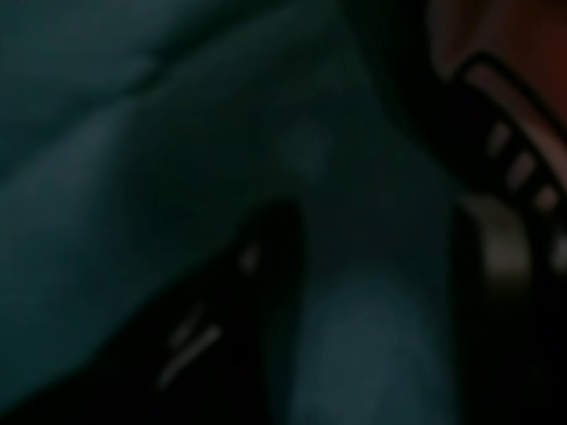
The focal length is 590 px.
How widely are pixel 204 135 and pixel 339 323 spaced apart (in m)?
0.051

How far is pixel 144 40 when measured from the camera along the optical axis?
0.131 meters

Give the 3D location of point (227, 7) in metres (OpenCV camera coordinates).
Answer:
(-0.011, -0.043, 0.137)

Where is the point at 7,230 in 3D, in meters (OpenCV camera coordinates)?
(-0.049, 0.004, 0.119)

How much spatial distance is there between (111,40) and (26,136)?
0.025 meters

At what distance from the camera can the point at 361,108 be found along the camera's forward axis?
0.145 m

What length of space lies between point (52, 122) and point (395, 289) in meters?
0.080

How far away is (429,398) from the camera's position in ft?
0.467

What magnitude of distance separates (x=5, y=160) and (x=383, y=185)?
0.077m

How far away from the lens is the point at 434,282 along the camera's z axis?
14.6 centimetres

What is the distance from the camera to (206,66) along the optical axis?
0.134m

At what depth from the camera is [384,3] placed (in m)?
0.149

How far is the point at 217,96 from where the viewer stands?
0.134 meters

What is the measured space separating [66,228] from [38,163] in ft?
0.042

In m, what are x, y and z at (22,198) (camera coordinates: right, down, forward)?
(-0.047, -0.002, 0.121)

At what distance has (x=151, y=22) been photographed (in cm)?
13.2

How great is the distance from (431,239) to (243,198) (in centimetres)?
4.8

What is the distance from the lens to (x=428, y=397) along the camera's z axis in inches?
5.59
